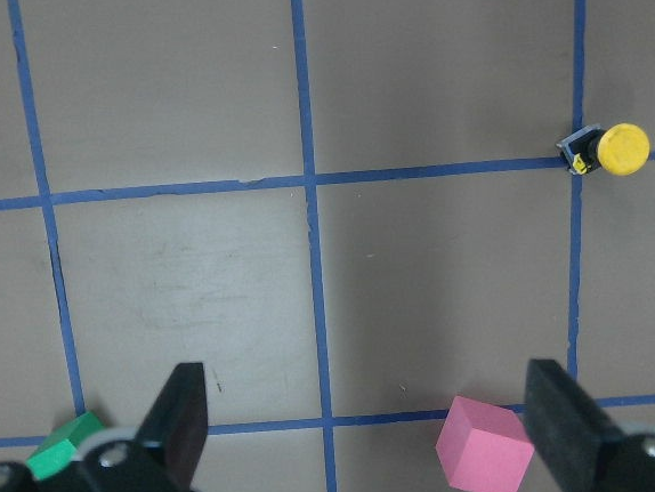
How far is the spot at (x=390, y=467) from me, looking through this camera? Report lengths in m.
=> Approximately 0.532 m
At what distance from the camera does the spot at (x=43, y=309) appear? Report lengths in m.
=> Approximately 0.499 m
What depth does the camera see the spot at (x=495, y=465) at? Report lengths in m.
=> Approximately 0.474 m
Identify whichever of the spot at (x=143, y=456) and the spot at (x=368, y=93) lies farther from the camera.
=> The spot at (x=368, y=93)
